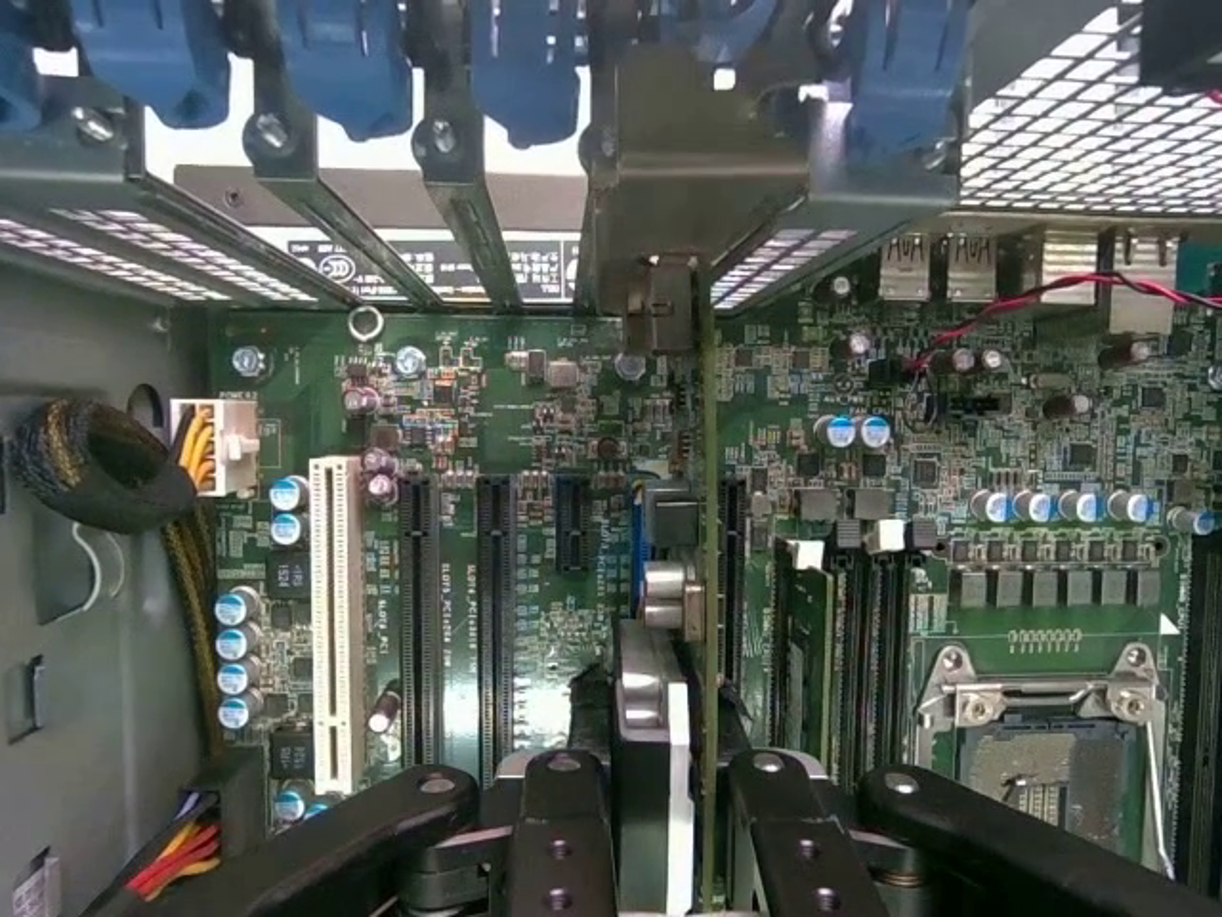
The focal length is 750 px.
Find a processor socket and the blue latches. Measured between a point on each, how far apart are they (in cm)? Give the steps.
Processor socket: pixel (1032, 738), depth ≈ 21.4 cm
Blue latches: pixel (516, 56), depth ≈ 8.0 cm
Gap across the image ≈ 17.9 cm
Depth gap = 21.4 − 8.0 = 13.4 cm
Straight-line distance = √(gap across the image² + depth gap²) = √(17.9² + 13.4²) = 22.4 cm
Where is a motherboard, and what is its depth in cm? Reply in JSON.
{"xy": [575, 411], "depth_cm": 20.2}
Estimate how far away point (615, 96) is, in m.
0.089
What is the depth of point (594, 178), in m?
0.096
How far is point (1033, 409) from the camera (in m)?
0.210
